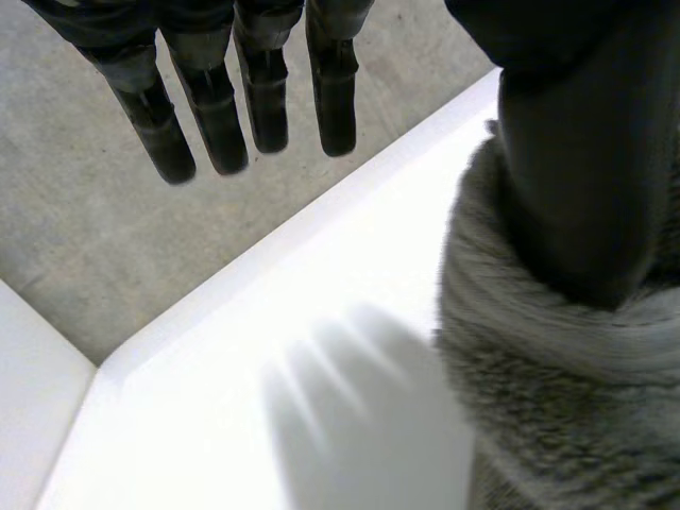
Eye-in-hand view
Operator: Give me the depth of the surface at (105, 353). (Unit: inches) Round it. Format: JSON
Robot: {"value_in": 23}
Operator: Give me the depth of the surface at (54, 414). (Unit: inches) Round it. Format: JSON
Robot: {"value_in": 17}
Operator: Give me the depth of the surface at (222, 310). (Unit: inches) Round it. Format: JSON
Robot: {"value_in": 19}
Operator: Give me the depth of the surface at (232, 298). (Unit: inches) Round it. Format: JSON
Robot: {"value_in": 19}
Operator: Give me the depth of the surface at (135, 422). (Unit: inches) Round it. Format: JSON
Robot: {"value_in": 14}
